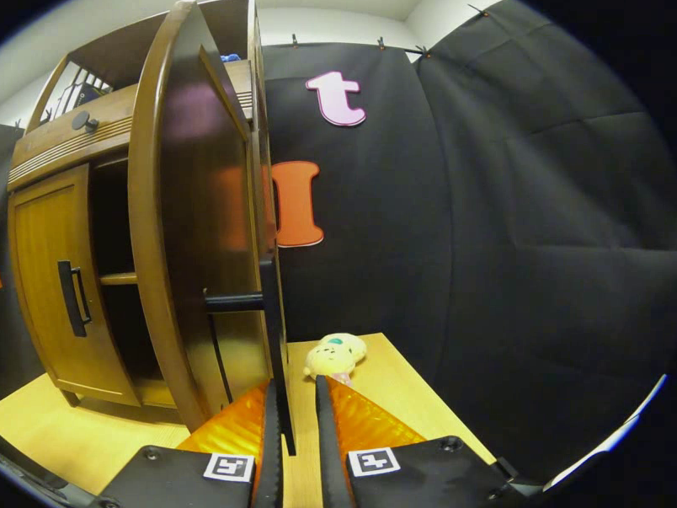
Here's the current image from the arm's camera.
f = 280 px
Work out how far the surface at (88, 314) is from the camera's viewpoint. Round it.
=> 27 centimeters or so.
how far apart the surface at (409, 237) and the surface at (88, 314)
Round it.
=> ~87 centimeters
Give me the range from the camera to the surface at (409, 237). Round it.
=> Estimated at 87 centimeters.
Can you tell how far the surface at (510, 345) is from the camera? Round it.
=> 82 centimeters or so.
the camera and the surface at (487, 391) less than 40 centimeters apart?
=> No.
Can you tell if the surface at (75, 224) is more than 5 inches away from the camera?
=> Yes.
